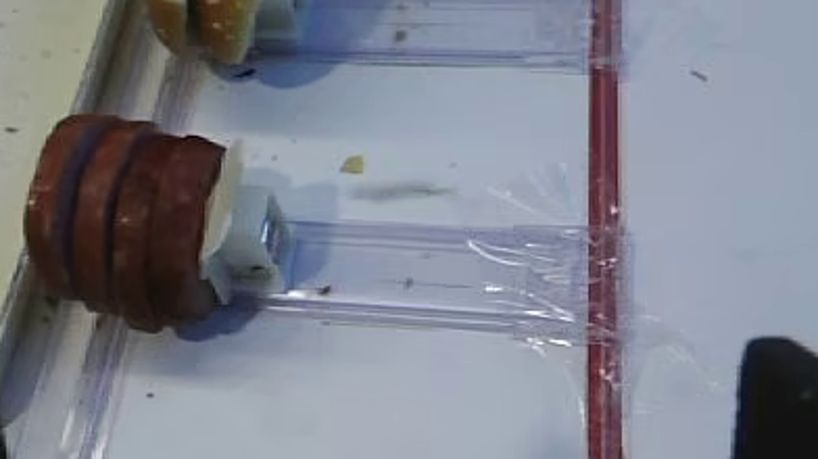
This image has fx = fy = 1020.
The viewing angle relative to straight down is 27 degrees.
